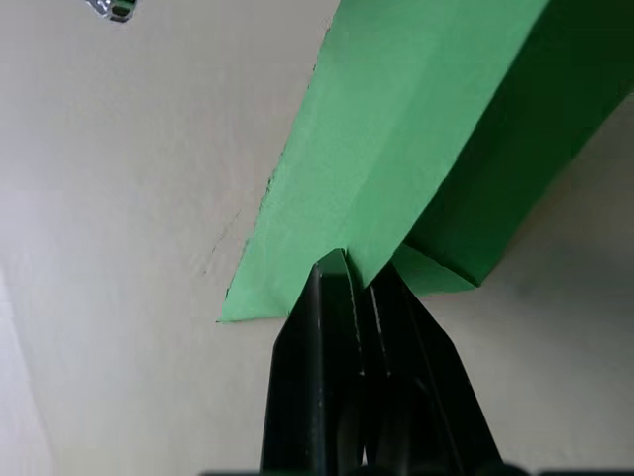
The point at (x=573, y=379) has a depth from the camera of 91 millimeters.
Behind the point at (x=369, y=333), at a greater camera distance, sits the point at (x=177, y=419), by 84 millimeters.
Measured from the camera, the farther of the point at (x=217, y=125) and the point at (x=579, y=335) is the point at (x=217, y=125).
Relative to the camera, the point at (x=197, y=175) sits at a depth of 172 millimeters.
